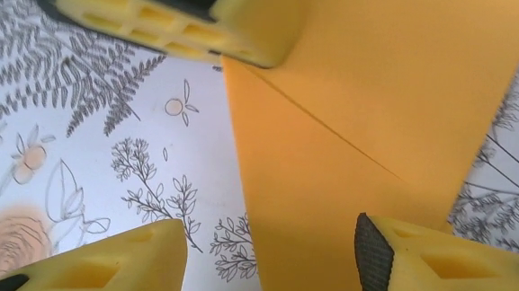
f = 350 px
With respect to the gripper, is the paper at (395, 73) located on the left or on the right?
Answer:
right
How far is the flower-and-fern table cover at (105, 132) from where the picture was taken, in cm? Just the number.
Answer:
15.6
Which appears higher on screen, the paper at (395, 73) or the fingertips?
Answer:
The paper at (395, 73)
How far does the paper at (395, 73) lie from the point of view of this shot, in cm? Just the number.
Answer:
13.4
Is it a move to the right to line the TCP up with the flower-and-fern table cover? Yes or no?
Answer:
No
